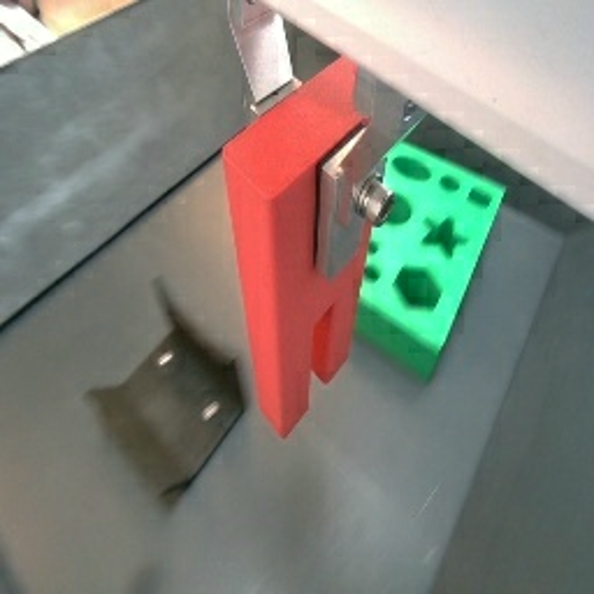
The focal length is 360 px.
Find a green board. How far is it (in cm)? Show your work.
Position in the image: (418, 270)
Opposite edges: (378, 346), (450, 163)
Apparent size = sqrt((450 - 378)**2 + (346 - 163)**2) = 197 px
True size ~ 23.3 cm
Distance = focal length * true size / apparent size = 360 * 23.3 / 197 = 42.6 cm
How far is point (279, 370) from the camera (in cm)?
17.4
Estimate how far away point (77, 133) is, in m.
0.504
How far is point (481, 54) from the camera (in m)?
0.062
